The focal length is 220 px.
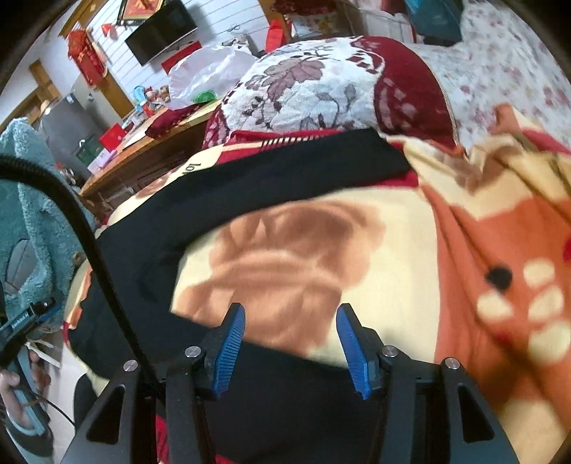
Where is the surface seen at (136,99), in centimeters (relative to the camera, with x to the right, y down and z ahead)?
(-152.3, -156.5, 142.0)

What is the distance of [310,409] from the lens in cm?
13.4

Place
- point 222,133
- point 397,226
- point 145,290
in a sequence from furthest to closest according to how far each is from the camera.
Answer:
point 222,133 → point 145,290 → point 397,226

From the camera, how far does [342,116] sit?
0.312 m

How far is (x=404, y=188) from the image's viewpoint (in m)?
0.223

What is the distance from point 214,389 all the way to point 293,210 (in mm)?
186

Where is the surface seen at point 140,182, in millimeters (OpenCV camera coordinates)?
(-743, -359, 896)

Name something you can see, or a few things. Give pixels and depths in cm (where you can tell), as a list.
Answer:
- blanket [500, 285]
- black pants [286, 403]: 13.9 cm

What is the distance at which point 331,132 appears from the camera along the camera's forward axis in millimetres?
315

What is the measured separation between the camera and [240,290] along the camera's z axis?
207mm

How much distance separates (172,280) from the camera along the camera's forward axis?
24.2 cm

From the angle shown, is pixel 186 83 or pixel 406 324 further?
pixel 186 83

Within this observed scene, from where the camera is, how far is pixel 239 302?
200 millimetres

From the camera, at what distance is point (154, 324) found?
0.188 metres

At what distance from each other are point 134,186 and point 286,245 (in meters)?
1.131

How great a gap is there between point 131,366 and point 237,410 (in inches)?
4.71

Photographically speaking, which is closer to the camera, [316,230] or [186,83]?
[316,230]

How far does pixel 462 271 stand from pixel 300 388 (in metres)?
0.170
